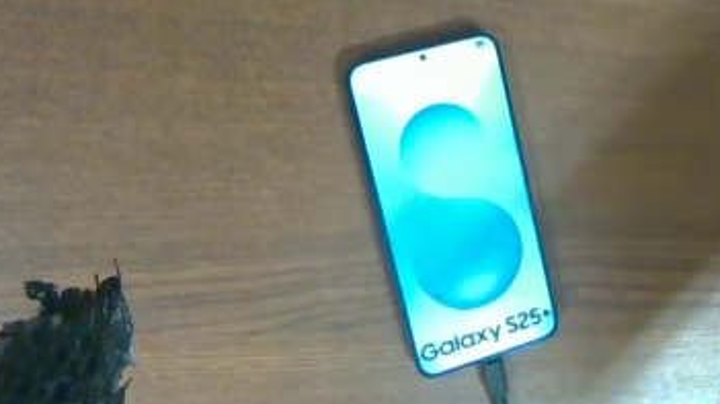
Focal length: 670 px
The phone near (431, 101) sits 22.3 cm from the gripper's fingertips.
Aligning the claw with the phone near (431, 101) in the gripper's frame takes 0.8 cm to the left and 6.6 cm down.
